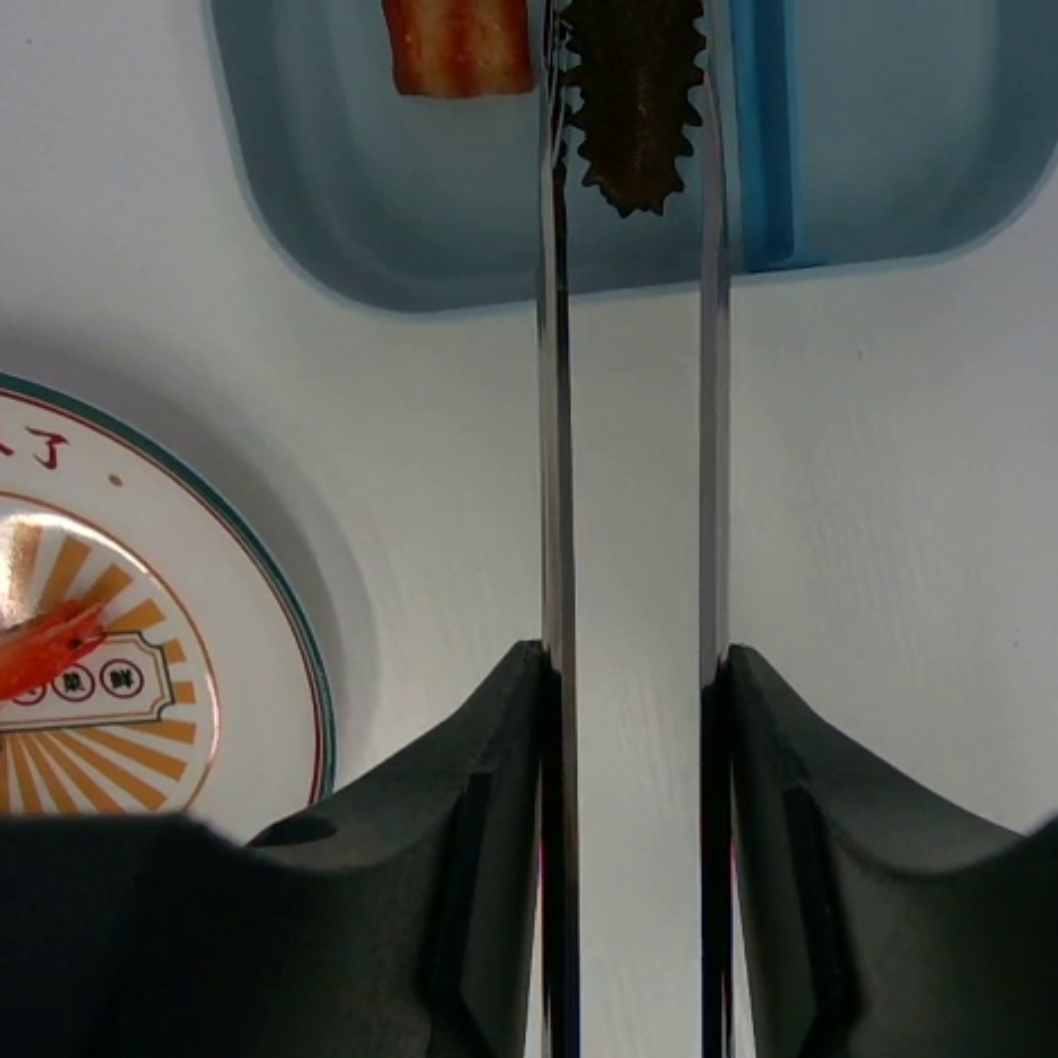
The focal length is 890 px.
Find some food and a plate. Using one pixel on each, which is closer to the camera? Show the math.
Food: at (454, 46), depth: about 20.2 cm
Plate: at (195, 711), depth: about 26.3 cm
Depths: 20.2 < 26.3
Answer: food
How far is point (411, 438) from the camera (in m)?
0.250
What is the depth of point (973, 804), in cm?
29.8
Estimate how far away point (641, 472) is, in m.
0.258
